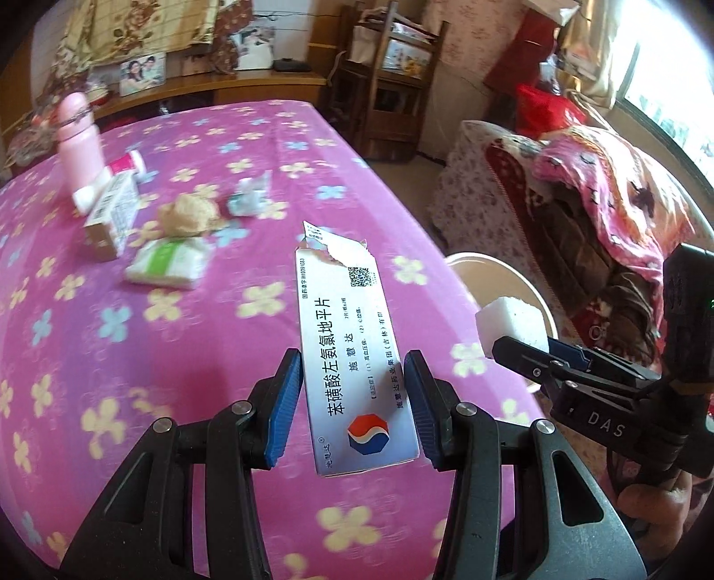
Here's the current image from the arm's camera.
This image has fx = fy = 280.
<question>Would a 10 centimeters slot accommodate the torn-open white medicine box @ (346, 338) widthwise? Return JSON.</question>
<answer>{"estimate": true}</answer>
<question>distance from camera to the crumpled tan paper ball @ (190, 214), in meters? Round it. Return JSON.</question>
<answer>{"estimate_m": 0.21}</answer>
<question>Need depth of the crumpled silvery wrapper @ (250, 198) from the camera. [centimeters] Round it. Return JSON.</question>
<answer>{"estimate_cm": 26}</answer>
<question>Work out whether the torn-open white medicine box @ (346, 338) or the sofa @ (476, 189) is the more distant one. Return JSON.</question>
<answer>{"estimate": "sofa"}</answer>
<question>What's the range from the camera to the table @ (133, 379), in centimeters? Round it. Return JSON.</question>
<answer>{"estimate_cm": 15}</answer>
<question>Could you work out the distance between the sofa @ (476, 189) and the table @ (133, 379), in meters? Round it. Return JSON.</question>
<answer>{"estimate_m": 0.93}</answer>
